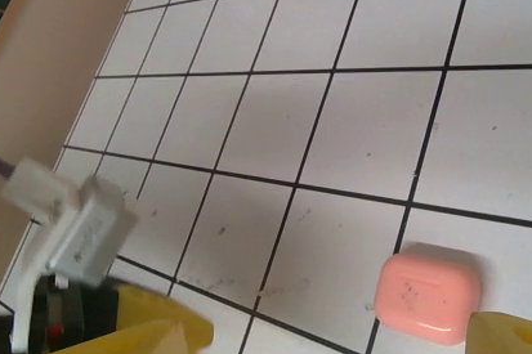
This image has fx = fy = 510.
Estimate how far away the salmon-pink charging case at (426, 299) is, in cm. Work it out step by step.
Physical size ≈ 4.3 cm
Edge pixels: (418, 335), (437, 259)
Size in the image = √((437 − 418)² + (335 − 259)²) = 78 px
Distance from the camera = focal length × physical size ÷ size in the image = 510 × 4.3 ÷ 78 = 28.1 cm
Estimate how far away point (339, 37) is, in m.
0.432
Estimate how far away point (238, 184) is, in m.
0.434
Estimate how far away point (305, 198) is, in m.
0.385
